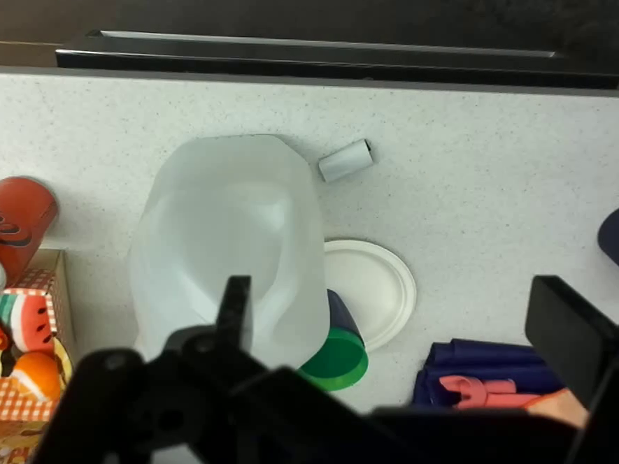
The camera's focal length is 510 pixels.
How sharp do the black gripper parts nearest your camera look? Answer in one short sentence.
They look blurry and out of focus.

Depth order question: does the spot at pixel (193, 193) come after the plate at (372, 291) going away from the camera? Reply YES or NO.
NO

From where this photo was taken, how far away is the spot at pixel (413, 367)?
around 0.709 meters

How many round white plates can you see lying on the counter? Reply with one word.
One

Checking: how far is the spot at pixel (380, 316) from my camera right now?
around 0.647 meters

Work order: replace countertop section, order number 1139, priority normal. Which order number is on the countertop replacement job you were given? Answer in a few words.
Order number 1139

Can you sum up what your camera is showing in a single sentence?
A speckled white countertop holds a large translucent plastic jug, a white plate, a green and dark blue cup-like object, a small grey cylinder, folded navy fabric and a box with fruit pictures, with black gripper parts in the foreground.

